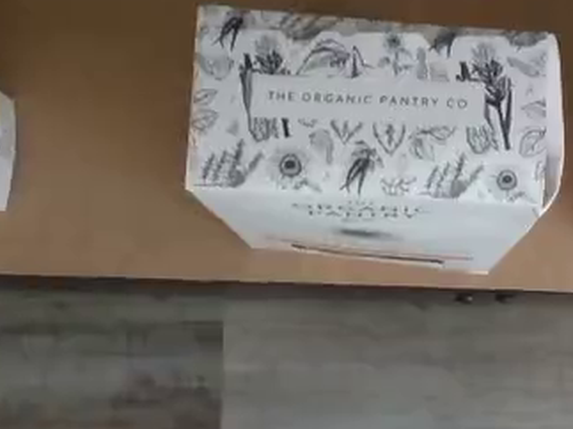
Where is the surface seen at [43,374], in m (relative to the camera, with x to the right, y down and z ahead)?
(-0.137, 0.091, 0.609)

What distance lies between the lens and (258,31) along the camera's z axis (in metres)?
0.359

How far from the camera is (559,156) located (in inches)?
13.74

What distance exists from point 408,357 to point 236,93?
0.909 ft

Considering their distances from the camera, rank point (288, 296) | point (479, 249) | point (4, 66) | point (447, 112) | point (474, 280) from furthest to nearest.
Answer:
point (288, 296), point (4, 66), point (474, 280), point (479, 249), point (447, 112)

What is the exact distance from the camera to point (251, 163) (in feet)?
1.162

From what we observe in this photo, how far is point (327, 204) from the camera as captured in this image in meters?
0.367

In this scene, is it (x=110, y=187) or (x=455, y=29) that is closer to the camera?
(x=455, y=29)

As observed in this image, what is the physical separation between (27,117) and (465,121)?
0.939ft

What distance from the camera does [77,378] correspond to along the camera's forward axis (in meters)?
0.607

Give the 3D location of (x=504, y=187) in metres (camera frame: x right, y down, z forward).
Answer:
(0.071, -0.009, 0.345)

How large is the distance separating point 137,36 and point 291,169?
23.4 centimetres

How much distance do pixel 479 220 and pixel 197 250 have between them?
200 millimetres

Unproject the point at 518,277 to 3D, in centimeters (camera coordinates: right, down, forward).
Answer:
(11.4, 3.1, 52.3)

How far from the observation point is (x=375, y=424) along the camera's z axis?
1.926 feet

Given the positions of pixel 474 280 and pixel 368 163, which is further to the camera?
pixel 474 280

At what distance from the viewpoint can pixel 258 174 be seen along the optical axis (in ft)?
1.161

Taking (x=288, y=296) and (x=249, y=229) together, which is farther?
(x=288, y=296)

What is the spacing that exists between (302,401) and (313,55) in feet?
0.937

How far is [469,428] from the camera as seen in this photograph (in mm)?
582

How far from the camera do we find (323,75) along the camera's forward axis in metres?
0.352

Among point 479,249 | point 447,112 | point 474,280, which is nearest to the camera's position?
point 447,112

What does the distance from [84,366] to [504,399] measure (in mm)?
236
